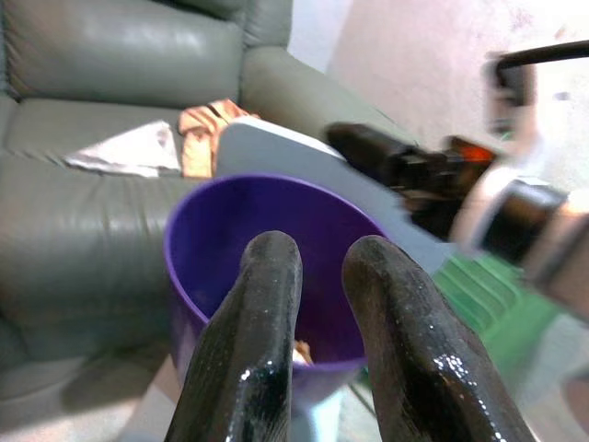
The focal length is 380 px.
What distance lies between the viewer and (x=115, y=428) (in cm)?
77.5

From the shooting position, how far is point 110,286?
59.6cm

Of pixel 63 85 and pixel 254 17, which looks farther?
pixel 254 17

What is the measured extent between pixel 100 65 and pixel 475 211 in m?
0.94

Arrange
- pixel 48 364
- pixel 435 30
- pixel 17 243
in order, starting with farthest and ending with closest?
pixel 435 30, pixel 48 364, pixel 17 243

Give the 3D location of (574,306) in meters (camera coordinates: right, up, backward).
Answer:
(0.122, -0.038, -0.164)

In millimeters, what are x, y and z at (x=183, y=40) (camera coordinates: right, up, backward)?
(-288, 450, -932)

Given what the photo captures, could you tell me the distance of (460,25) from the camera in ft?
3.56

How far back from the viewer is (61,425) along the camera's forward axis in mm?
754

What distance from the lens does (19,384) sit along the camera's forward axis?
2.491 ft

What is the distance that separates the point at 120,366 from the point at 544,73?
0.95 meters

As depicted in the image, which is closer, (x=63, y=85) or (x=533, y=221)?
(x=533, y=221)

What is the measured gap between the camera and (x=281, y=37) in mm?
1127

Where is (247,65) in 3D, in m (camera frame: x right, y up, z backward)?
(-0.147, 0.438, -1.061)

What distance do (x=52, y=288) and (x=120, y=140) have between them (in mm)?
336

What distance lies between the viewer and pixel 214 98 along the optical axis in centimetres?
101.2

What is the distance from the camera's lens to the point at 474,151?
19.2cm

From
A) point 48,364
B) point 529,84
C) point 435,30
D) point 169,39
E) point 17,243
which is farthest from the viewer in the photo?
point 435,30

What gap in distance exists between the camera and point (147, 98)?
925 millimetres

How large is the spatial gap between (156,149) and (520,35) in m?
0.94

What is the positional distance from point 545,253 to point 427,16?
4.076 ft

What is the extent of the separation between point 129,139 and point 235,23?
0.49 meters

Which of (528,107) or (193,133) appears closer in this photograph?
(528,107)
